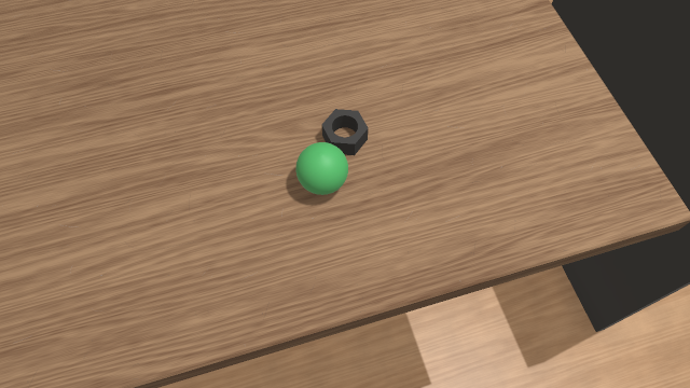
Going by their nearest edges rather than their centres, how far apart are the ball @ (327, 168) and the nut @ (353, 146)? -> 0.8 centimeters.
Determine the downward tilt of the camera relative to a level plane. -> 63°.
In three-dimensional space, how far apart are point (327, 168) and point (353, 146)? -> 5.3 centimeters.
